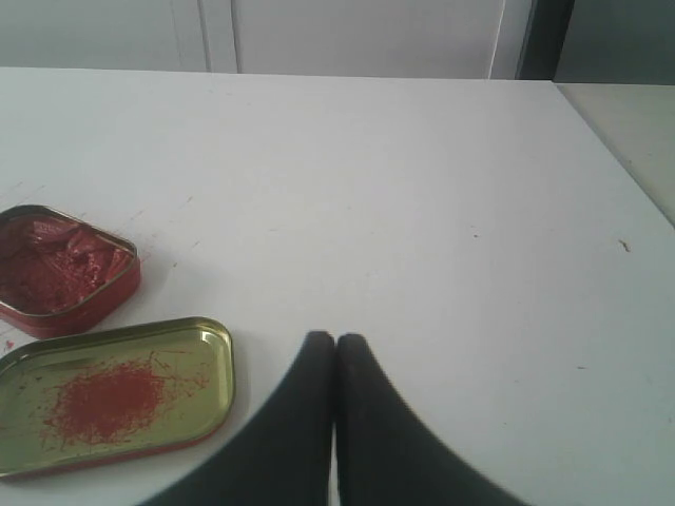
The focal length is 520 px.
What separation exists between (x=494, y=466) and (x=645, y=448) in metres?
0.080

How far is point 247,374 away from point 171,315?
0.226 ft

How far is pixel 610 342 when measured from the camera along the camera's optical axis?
1.043ft

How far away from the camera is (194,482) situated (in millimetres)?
63

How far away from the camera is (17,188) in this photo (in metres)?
0.441

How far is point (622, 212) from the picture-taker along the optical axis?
0.428 meters

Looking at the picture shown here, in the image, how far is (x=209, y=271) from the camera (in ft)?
1.184

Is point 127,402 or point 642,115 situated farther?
point 642,115

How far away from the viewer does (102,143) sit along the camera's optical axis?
19.94 inches

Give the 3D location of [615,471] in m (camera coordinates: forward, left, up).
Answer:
(0.255, -0.136, -0.117)

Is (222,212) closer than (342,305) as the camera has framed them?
No

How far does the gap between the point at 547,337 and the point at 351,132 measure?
0.957 ft

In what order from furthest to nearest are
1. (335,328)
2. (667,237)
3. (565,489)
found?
(667,237), (335,328), (565,489)

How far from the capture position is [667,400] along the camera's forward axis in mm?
286

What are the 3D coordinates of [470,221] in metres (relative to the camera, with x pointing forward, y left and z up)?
(0.413, -0.107, 0.007)

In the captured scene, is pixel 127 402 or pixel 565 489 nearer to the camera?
pixel 565 489

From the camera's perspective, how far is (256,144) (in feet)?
1.661

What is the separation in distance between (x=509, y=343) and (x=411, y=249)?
10.0cm

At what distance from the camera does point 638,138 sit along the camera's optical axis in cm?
56.3

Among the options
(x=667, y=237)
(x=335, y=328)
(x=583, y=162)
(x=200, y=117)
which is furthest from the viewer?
(x=200, y=117)

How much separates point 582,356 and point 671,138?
375mm

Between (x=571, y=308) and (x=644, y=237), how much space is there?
11.3 centimetres

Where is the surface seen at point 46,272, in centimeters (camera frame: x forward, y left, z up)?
(35.1, 19.3, -2.8)
